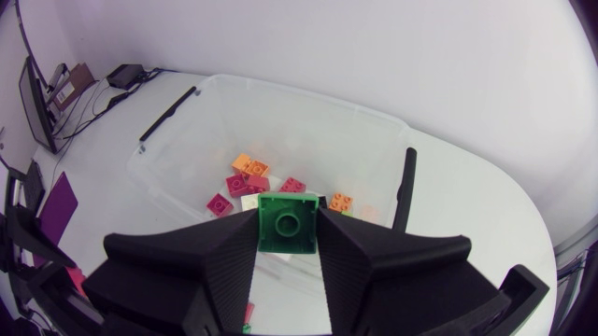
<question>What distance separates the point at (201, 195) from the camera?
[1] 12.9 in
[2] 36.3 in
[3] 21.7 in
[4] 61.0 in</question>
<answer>1</answer>
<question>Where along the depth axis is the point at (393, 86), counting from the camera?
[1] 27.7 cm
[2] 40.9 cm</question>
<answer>2</answer>
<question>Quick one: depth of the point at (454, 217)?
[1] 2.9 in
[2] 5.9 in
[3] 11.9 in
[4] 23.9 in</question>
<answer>3</answer>
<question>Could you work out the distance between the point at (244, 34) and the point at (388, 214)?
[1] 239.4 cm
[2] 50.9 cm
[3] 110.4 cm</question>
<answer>2</answer>
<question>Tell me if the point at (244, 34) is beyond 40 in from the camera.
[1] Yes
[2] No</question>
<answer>2</answer>
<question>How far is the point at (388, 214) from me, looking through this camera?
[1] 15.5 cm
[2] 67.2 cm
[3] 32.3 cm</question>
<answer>1</answer>
